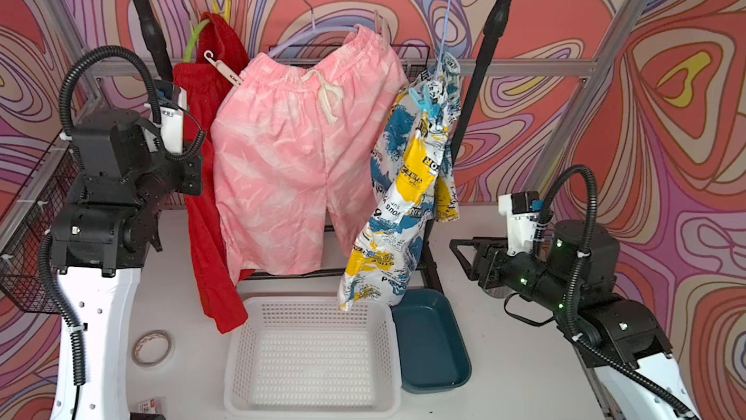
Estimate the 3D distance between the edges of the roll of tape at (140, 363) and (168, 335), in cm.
8.8
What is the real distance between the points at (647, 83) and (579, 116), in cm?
20.1
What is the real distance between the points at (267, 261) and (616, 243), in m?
0.640
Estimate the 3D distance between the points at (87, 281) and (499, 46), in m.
0.722
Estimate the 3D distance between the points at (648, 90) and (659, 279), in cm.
38.1
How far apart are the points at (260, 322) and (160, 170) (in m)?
0.528
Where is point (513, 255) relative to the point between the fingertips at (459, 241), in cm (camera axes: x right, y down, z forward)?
4.3, 2.1, -9.9
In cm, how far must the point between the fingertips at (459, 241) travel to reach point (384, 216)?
14.7
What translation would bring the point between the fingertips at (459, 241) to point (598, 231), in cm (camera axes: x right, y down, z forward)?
9.8, -1.2, -19.5
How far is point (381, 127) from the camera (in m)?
0.792
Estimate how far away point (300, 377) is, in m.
0.880
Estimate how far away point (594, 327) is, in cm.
43.8
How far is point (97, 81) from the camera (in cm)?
91.2
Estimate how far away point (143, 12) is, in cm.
59.5
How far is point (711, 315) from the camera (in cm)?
65.9
